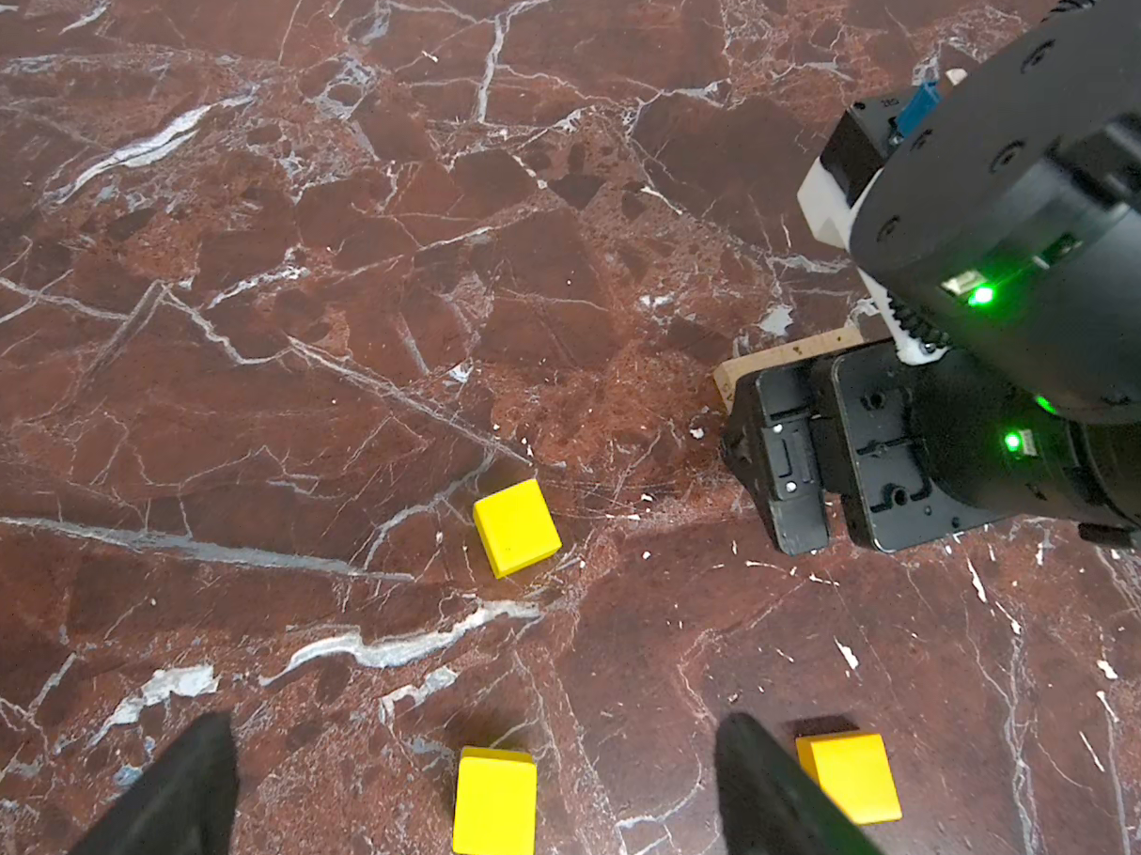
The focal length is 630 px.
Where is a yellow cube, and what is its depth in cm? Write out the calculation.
Location: (515, 522)
Endpoints: (483, 541), (549, 514)
Span in the image = sqrt((549 - 483)**2 + (541 - 514)**2) = 71 px
Physical span ~ 3.0 cm
Depth = focal length * physical span / span in the image = 630 * 3.0 / 71 = 26.6 cm
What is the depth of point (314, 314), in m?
0.341
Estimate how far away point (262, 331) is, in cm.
33.7
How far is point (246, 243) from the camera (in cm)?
35.4
